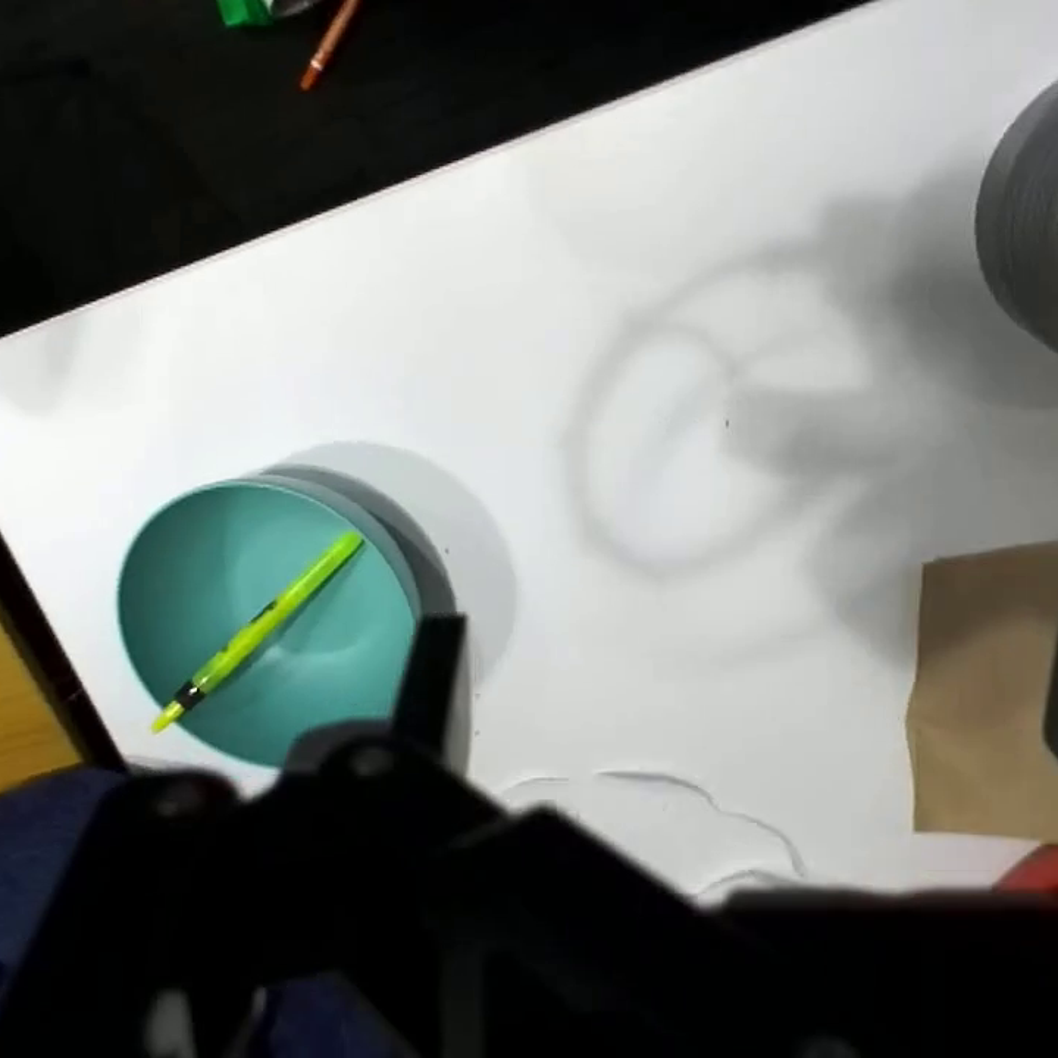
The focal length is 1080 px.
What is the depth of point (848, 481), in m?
0.580
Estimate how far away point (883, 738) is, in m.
0.631
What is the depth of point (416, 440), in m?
0.598
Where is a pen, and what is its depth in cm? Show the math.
Position in the image: (253, 637)
Edge pixels: (154, 732), (359, 534)
Apparent span = √((359 - 154)² + (732 - 534)²) = 285 px
Real span ≈ 16.5 cm
Depth = focal length × real span / apparent span = 1080 × 16.5 / 285 = 62.5 cm
